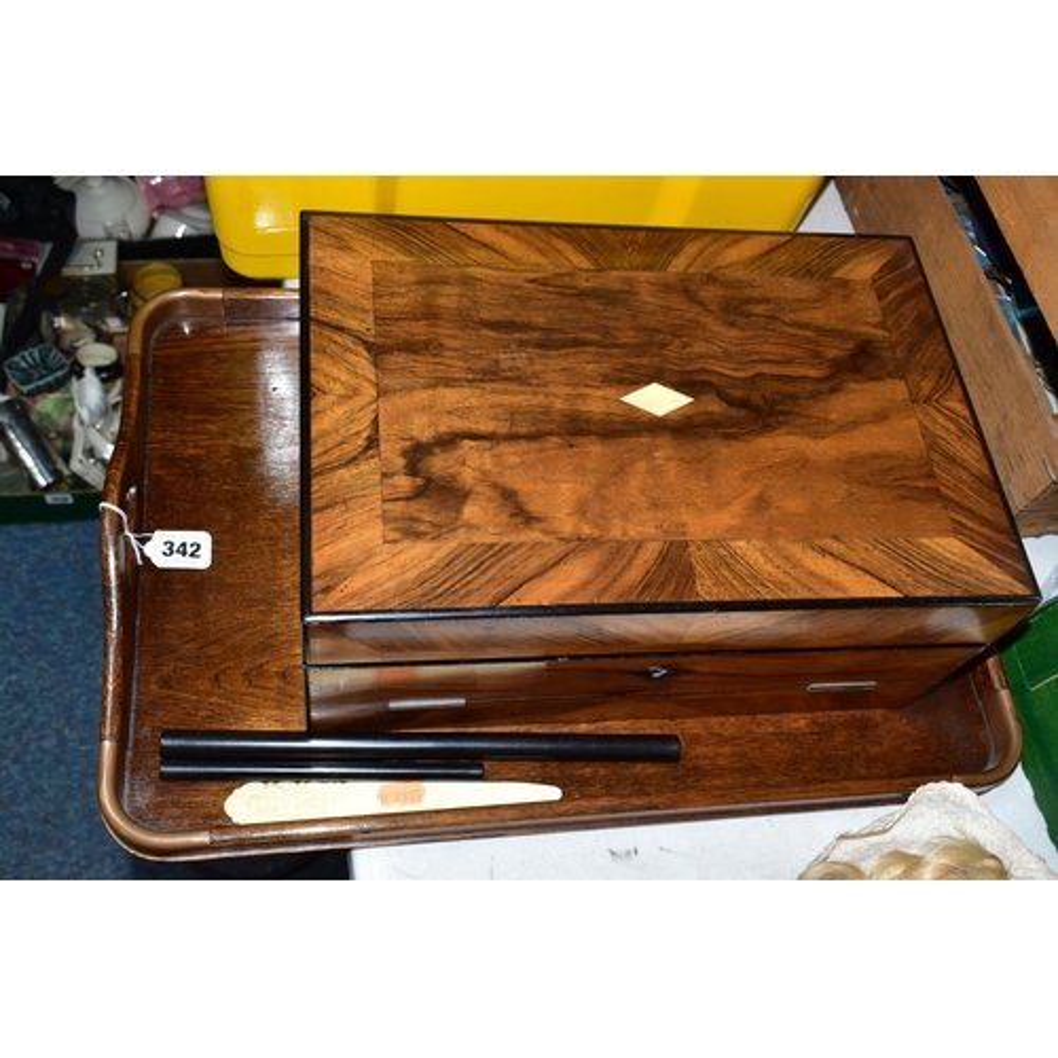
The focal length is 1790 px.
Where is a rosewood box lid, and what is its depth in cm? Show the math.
Position in the image: (633, 443)
Opposite edges: (309, 417), (995, 481)
Size in pixels = √((995 − 309)² + (481 − 417)²) = 689 px
Physical size ≈ 38.1 cm
Depth = focal length × physical size ÷ size in pixels = 1790 × 38.1 ÷ 689 = 99.0 cm
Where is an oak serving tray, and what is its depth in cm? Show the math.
Position in the image: (257, 633)
Opposite edges: (104, 532), (987, 786)
Size in pixels = √((987 − 104)² + (786 − 532)²) = 919 px
Physical size ≈ 55.3 cm
Depth = focal length × physical size ÷ size in pixels = 1790 × 55.3 ÷ 919 = 107.7 cm
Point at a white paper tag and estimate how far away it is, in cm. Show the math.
Position in the image: (180, 549)
Opposite edges: (144, 546), (212, 551)
Size in pixels = √((212 − 144)² + (551 − 546)²) = 68 px
Physical size ≈ 4.1 cm
Depth = focal length × physical size ÷ size in pixels = 1790 × 4.1 ÷ 68 = 107.9 cm
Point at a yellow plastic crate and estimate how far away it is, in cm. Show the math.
Position in the image: (489, 197)
Opposite edges: (214, 214), (815, 193)
Size in pixels = √((815 − 214)² + (214 − 193)²) = 601 px
Physical size ≈ 38.2 cm
Depth = focal length × physical size ÷ size in pixels = 1790 × 38.2 ÷ 601 = 113.8 cm
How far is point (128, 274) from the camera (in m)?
1.485
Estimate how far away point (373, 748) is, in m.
1.018
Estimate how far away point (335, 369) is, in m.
0.984
